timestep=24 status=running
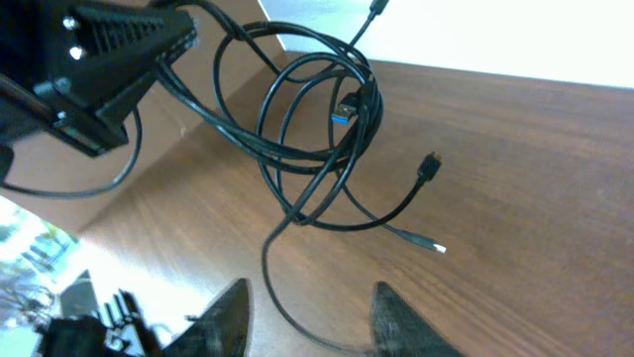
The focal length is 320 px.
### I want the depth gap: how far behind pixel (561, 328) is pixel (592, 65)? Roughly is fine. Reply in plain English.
Approximately 0.16m.

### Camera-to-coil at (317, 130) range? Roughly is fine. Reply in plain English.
Roughly 0.71m from the viewpoint.

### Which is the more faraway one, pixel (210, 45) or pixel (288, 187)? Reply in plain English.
Looks like pixel (210, 45).

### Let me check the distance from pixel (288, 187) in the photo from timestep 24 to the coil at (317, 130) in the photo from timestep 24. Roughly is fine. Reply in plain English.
I'd say 0.16m.

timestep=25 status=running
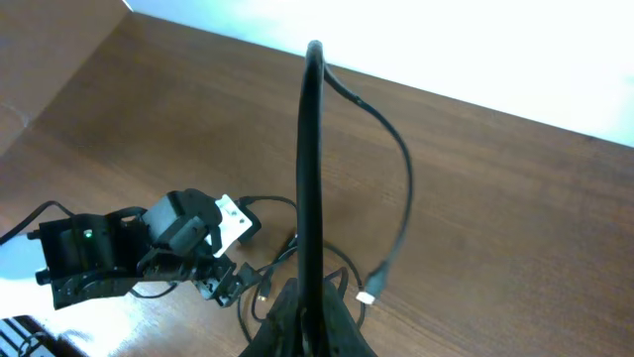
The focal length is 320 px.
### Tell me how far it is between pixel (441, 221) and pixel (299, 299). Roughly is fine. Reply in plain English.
About 0.51m.

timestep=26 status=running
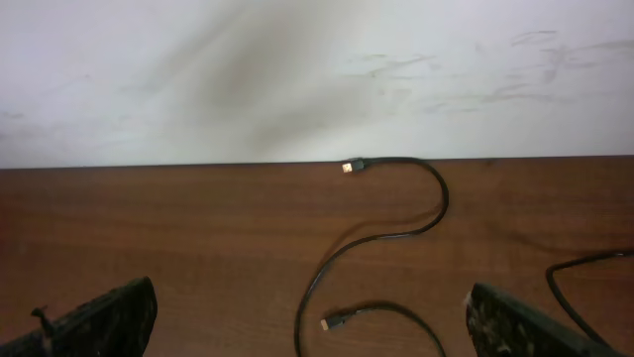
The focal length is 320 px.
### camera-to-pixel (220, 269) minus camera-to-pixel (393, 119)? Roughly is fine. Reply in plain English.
Pixel (220, 269) sits 0.10m further back.

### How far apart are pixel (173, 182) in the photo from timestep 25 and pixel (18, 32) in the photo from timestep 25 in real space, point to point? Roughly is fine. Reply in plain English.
roughly 0.53m

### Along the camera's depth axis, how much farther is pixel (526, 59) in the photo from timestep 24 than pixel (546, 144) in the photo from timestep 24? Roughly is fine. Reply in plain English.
Around 0.08m deeper.

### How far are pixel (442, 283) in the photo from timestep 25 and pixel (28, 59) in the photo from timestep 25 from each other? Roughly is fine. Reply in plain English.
Estimated: 1.04m.

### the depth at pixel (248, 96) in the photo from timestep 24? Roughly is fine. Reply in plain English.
Roughly 0.95m.

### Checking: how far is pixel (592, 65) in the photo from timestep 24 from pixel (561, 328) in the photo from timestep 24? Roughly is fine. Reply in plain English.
Straight line: 0.40m.

